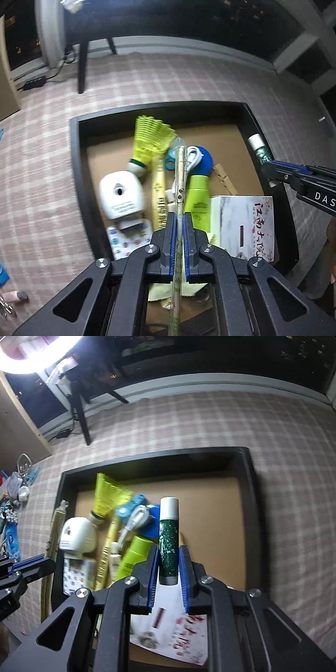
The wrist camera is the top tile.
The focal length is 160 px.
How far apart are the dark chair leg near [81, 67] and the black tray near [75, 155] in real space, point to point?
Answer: 19 cm
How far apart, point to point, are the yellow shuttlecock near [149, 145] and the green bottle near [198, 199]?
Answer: 10 cm
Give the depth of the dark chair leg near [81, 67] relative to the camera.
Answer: 23 cm
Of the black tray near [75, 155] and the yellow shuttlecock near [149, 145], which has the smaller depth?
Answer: The black tray
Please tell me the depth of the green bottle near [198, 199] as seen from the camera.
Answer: 22 cm
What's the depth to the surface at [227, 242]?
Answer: 20 cm
